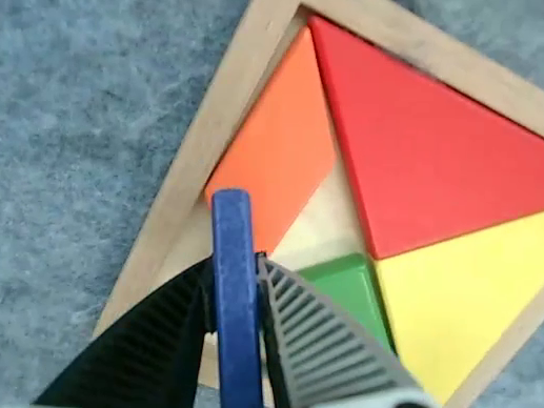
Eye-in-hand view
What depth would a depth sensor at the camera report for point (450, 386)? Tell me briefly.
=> The camera is separated from point (450, 386) by 155 mm.
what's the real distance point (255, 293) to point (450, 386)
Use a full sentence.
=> Taking depth into account, point (255, 293) and point (450, 386) are 85 mm apart.
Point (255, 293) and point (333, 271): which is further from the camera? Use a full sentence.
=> Of point (255, 293) and point (333, 271), the one farther from the camera is point (333, 271).
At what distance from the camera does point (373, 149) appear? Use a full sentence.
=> From where the picture was taken, point (373, 149) is about 124 mm away.
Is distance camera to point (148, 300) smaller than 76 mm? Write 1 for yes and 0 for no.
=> 0
